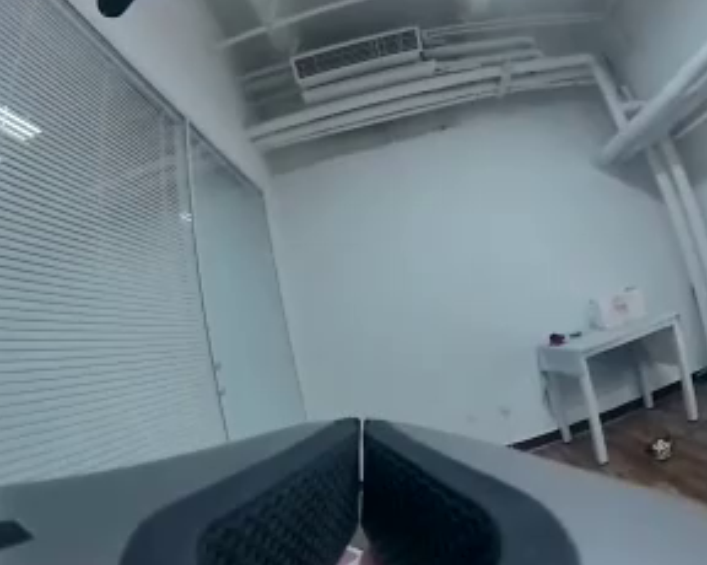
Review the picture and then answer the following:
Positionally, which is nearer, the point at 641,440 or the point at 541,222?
the point at 641,440

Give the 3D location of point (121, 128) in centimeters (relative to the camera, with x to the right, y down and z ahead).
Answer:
(-86.6, -55.0, 117.7)

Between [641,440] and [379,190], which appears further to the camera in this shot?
[379,190]

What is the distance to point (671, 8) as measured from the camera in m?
1.64

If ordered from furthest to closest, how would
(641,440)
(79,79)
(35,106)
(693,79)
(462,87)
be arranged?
(462,87)
(641,440)
(693,79)
(79,79)
(35,106)

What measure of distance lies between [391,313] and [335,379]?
656mm

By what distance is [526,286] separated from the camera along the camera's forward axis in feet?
8.82

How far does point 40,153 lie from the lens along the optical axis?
788 millimetres

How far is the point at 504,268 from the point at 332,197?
148.1 cm

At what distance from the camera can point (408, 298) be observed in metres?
2.79

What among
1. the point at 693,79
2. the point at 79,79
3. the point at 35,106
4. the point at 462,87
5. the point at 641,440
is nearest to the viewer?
the point at 35,106

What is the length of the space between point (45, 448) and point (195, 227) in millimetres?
1145

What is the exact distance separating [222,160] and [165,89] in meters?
0.65

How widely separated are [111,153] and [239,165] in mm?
1271

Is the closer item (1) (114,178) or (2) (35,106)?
(2) (35,106)

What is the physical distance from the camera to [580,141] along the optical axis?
274.4cm

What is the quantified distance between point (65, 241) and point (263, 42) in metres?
2.40

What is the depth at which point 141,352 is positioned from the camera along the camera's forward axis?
1.09 m

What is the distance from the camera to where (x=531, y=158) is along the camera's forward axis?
2.79 meters

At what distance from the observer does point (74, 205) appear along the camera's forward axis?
911 mm

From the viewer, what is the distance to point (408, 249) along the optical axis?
283.1 centimetres

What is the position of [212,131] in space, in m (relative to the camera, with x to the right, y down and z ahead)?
(-0.828, -0.864, 1.971)

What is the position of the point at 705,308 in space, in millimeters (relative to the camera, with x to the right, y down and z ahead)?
(2715, 268, 2214)
